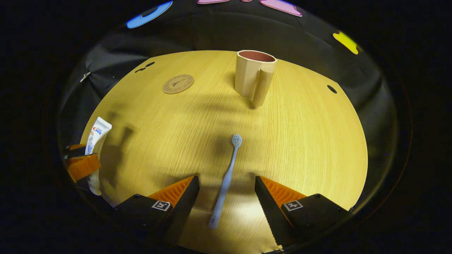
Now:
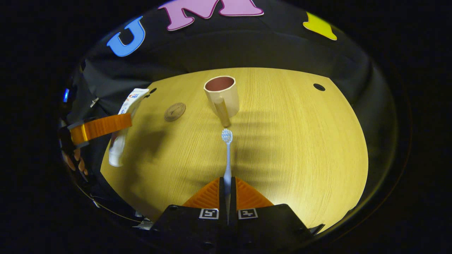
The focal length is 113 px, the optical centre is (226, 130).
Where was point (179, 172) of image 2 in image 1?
[183, 166]
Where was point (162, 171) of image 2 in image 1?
[153, 163]
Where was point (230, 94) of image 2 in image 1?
[272, 68]
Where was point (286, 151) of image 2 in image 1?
[317, 144]
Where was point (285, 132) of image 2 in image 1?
[314, 123]
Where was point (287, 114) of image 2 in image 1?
[312, 106]
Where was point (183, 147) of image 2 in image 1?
[190, 129]
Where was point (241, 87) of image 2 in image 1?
hidden
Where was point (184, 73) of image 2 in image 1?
[191, 50]
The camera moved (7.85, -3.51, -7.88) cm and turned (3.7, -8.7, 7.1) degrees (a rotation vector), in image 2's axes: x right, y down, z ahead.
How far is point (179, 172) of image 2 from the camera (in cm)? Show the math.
Match in image 1: (183, 166)
Lens distortion: too large to triangulate
Depth by eye ~ 23.7 cm
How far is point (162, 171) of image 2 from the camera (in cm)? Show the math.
Match in image 1: (153, 163)
Lens distortion: too large to triangulate
Depth by eye ~ 24.5 cm
